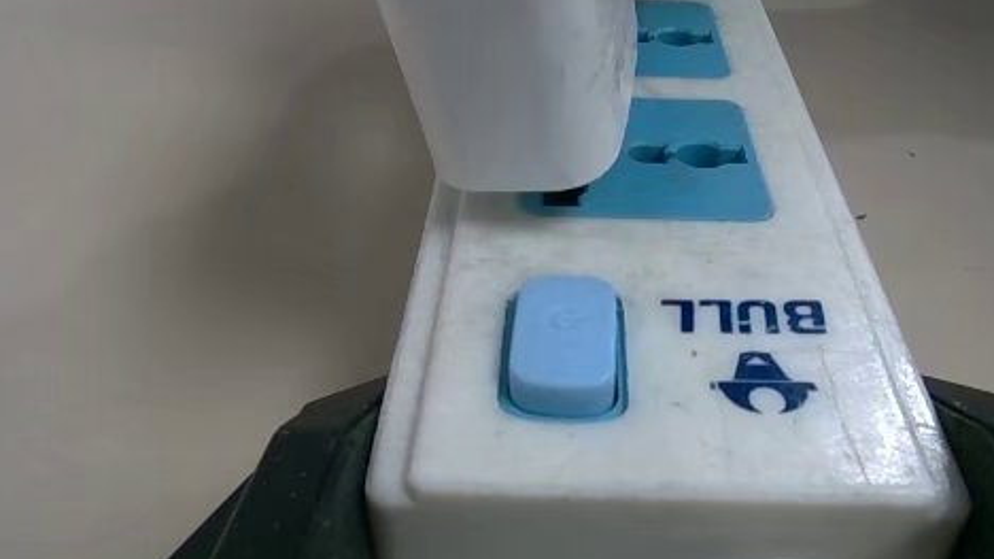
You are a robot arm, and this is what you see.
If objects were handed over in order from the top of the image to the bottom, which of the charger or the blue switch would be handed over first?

The charger.

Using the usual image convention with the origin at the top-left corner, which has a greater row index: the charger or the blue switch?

The blue switch.

